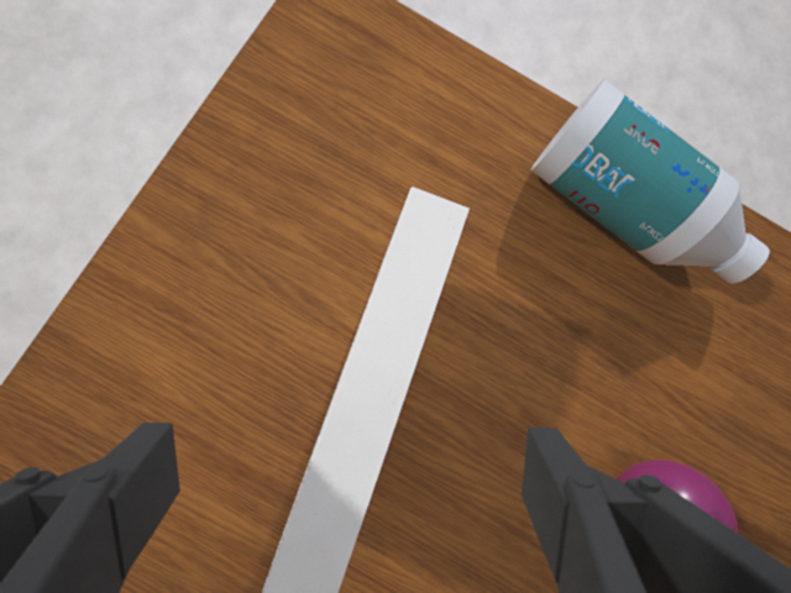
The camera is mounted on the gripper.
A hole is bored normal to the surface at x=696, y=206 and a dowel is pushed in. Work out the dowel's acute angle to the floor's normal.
22°.
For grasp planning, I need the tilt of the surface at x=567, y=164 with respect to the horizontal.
65°.
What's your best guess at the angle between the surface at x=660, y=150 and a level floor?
2°.
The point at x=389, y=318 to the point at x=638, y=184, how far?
189mm.
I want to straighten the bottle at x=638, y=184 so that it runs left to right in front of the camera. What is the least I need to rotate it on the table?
37°.
